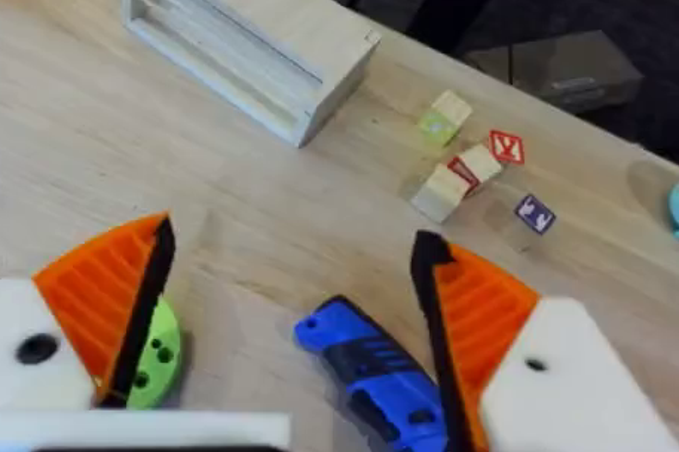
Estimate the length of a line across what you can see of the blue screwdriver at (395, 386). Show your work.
Actual span ≈ 4.9 cm
Edges: (357, 418), (419, 367)
Span in pixels = sqrt((419 - 357)^2 + (418 - 367)^2) = 80 px
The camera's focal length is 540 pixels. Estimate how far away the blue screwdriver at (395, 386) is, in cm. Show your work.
Distance = focal length * actual span / span in pixels = 540 * 4.9 / 80 = 33.1 cm
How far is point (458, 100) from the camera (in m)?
0.47
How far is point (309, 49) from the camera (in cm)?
42.6
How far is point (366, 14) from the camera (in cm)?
190.7
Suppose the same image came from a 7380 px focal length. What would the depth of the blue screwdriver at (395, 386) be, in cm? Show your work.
Distance = focal length * actual span / span in pixels = 7380 * 4.9 / 80 = 452.0 cm
